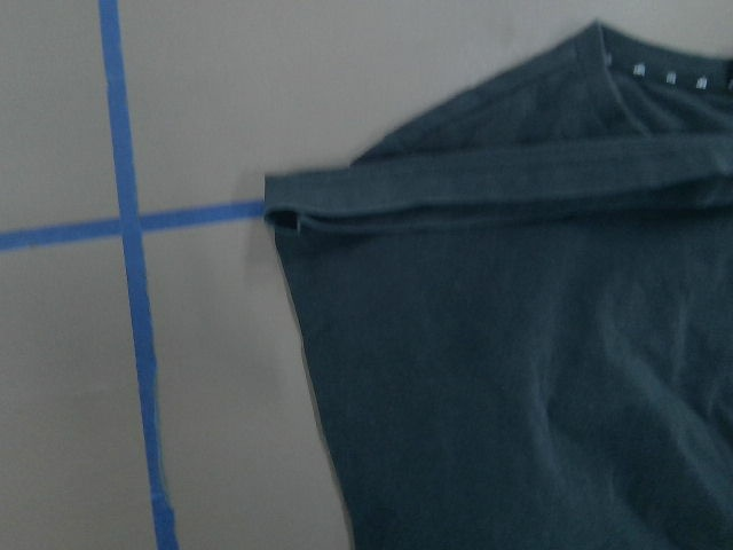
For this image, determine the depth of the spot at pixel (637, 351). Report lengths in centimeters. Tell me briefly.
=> Along the camera's viewing axis, the spot at pixel (637, 351) is 28.4 cm out.
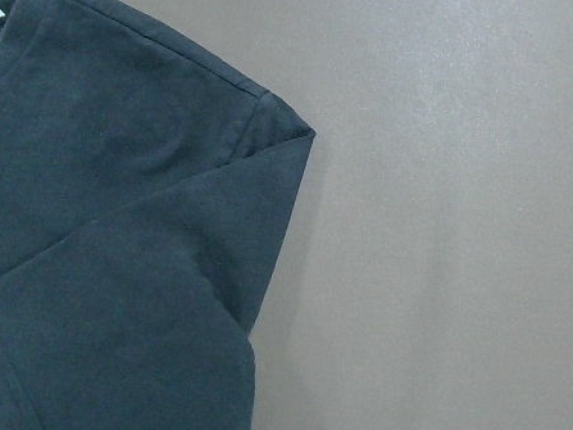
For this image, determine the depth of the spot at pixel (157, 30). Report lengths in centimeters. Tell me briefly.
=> Along the camera's viewing axis, the spot at pixel (157, 30) is 32.3 cm out.
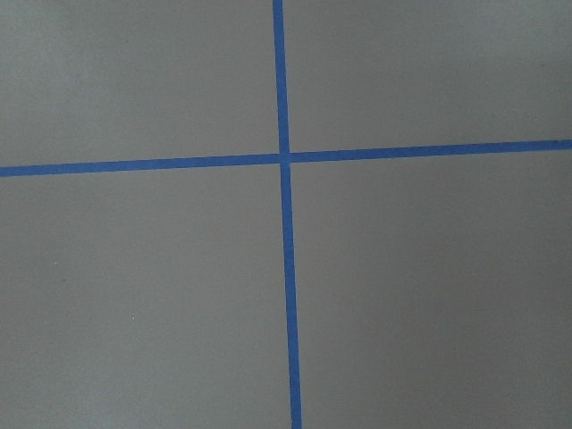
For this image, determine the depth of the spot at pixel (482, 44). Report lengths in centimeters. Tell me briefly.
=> Along the camera's viewing axis, the spot at pixel (482, 44) is 41.1 cm out.
